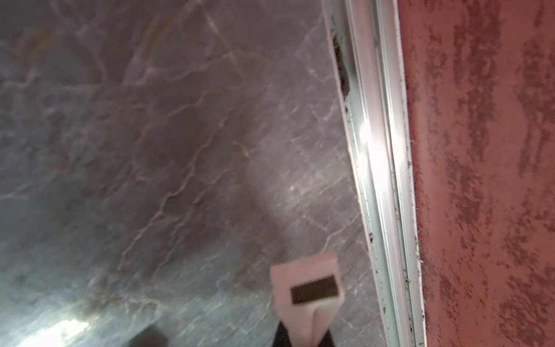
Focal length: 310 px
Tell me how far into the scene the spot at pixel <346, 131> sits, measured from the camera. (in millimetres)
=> ~101 mm.
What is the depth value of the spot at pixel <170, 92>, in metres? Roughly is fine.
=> ~0.07 m.
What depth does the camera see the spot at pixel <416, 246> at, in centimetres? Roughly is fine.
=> ~23 cm.
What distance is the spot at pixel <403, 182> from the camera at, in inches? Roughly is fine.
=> ~8 in.
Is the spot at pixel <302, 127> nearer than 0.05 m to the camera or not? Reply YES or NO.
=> NO.
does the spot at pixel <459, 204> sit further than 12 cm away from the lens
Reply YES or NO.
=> YES.
